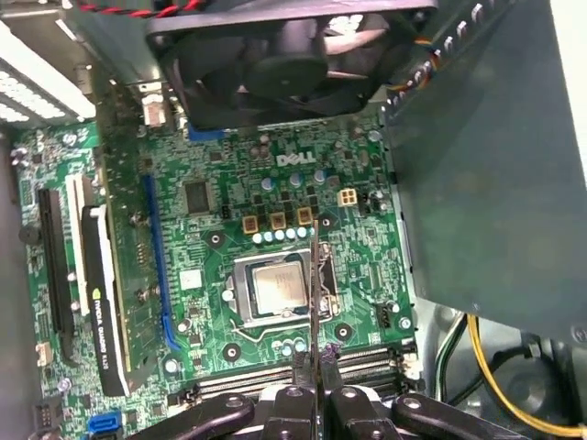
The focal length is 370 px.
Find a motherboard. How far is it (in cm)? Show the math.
Location: (166, 237)
Edges: (30, 282), (400, 249)
Apparent span = √((400 − 30)² + (282 − 249)²) = 371 px
Real span ≈ 24.4 cm
Depth = focal length × real span ÷ apparent span = 370 × 24.4 ÷ 371 = 24.3 cm
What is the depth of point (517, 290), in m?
0.15
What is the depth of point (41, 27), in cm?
14.2
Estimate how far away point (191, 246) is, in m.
0.24
